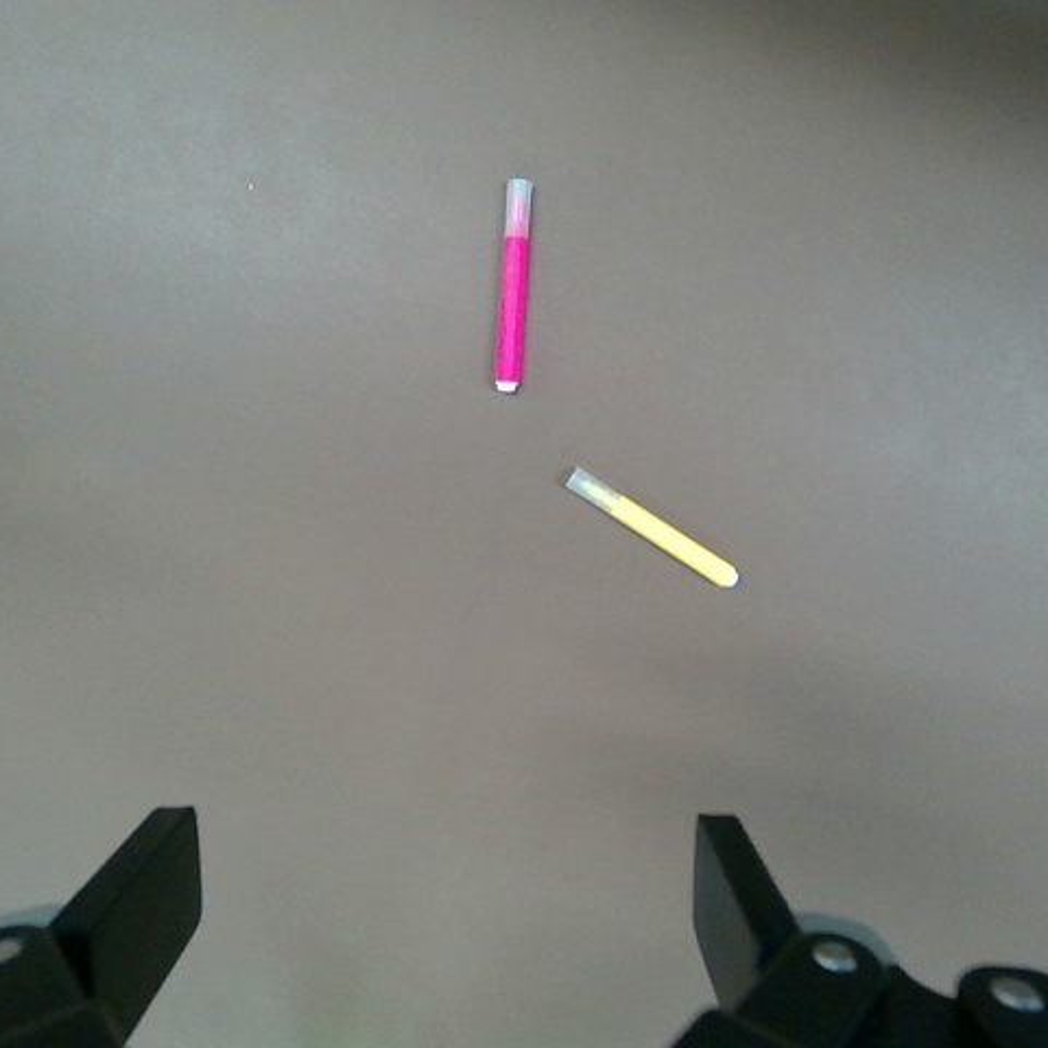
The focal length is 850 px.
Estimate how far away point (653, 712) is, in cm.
59.8
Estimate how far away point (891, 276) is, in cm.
54.4
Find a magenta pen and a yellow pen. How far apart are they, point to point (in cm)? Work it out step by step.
Magenta pen: at (511, 289), depth ≈ 54.5 cm
Yellow pen: at (656, 531), depth ≈ 57.1 cm
Offset in the image plane ≈ 18.4 cm
Depth offset = 57.1 - 54.5 = 2.6 cm
Straight-line distance = √(offset in the image plane² + depth offset²) = √(18.4² + 2.6²) = 18.6 cm
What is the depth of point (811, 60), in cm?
52.5
